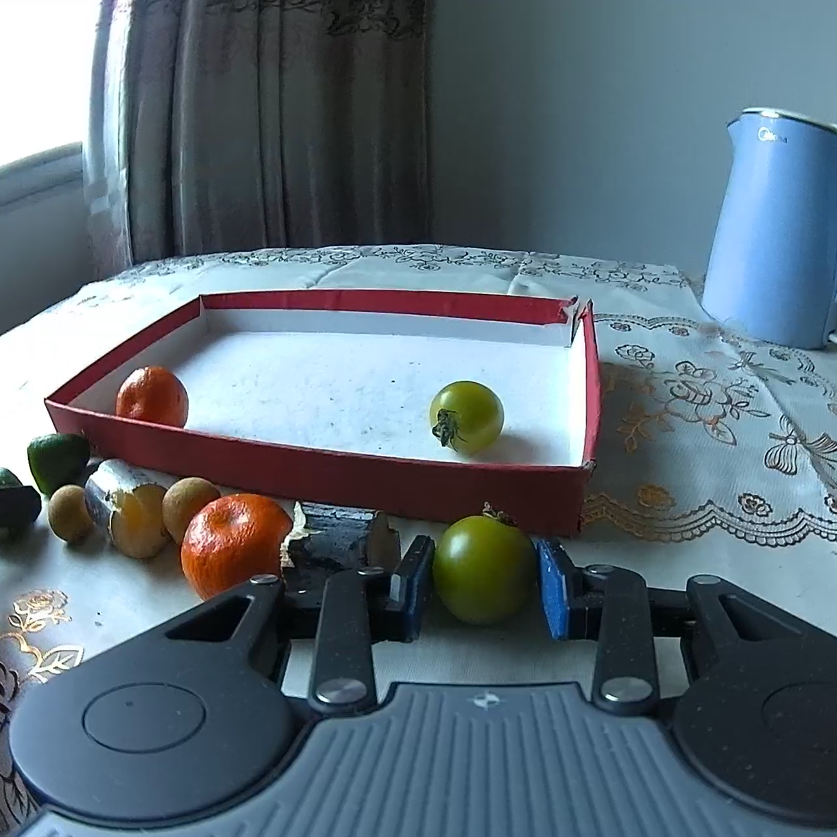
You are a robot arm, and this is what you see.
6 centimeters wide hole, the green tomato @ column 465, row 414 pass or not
yes
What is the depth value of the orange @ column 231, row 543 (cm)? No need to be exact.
14 centimeters
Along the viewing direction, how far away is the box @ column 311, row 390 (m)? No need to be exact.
0.28 meters
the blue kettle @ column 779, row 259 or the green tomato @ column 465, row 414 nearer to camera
the green tomato
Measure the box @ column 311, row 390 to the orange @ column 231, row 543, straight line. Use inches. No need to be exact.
6 inches
